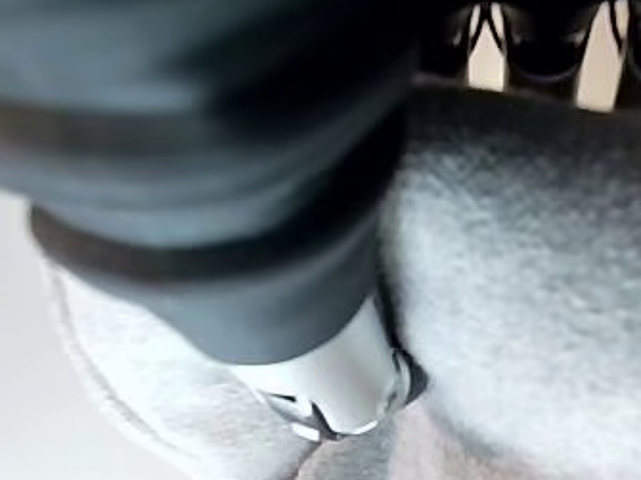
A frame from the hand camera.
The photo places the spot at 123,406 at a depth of 0.11 m.
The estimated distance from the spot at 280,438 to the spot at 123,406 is 0.03 m.
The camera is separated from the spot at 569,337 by 0.08 m.
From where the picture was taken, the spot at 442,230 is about 0.08 m away.
